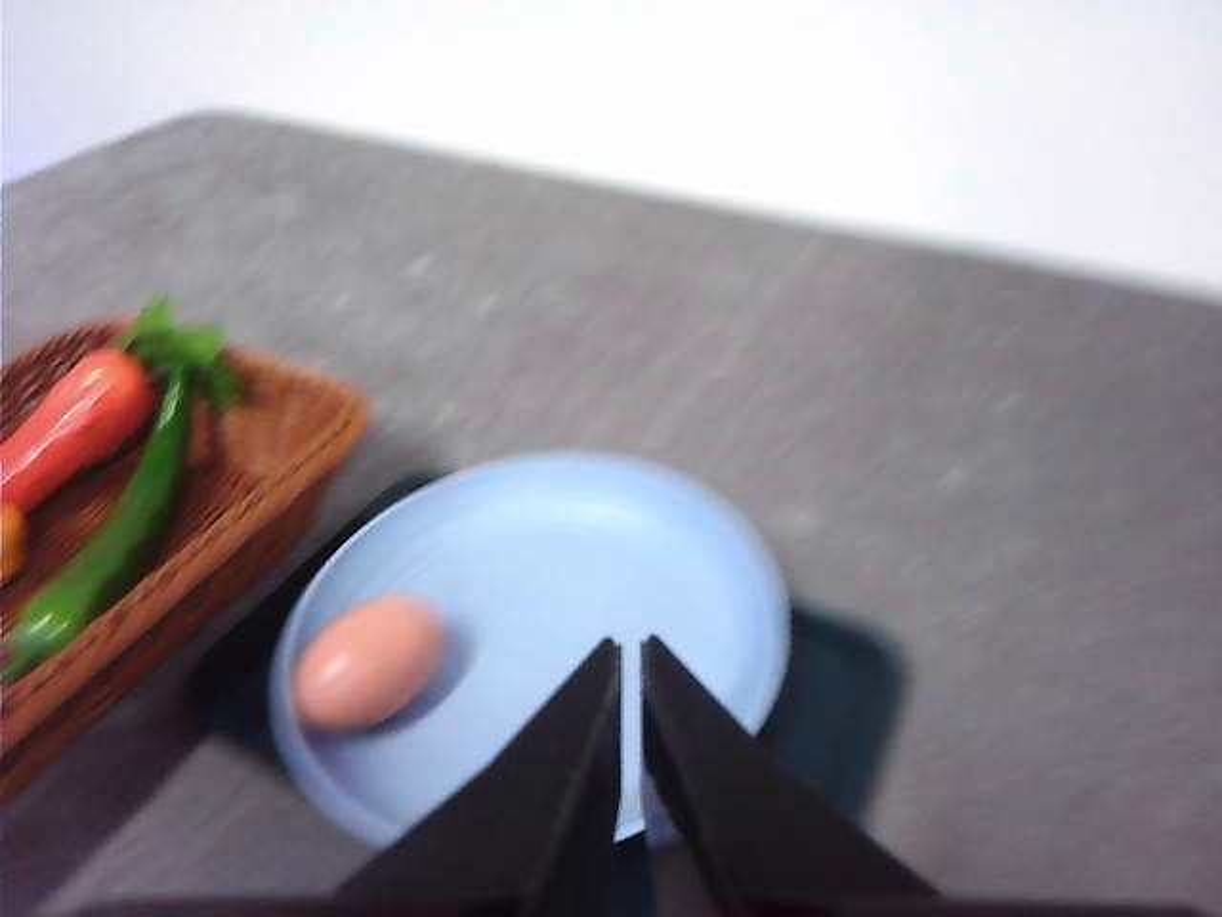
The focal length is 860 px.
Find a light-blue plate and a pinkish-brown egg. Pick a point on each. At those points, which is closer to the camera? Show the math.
Light-blue plate: pixel (548, 553), depth ~ 40.8 cm
Pinkish-brown egg: pixel (375, 658), depth ~ 32.0 cm
Compare the depths: 32.0 < 40.8
Answer: pinkish-brown egg
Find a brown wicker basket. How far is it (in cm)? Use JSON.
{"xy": [319, 425], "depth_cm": 41.4}
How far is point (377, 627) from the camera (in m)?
0.329
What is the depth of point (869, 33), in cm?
60.7
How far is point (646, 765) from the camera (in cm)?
10.1
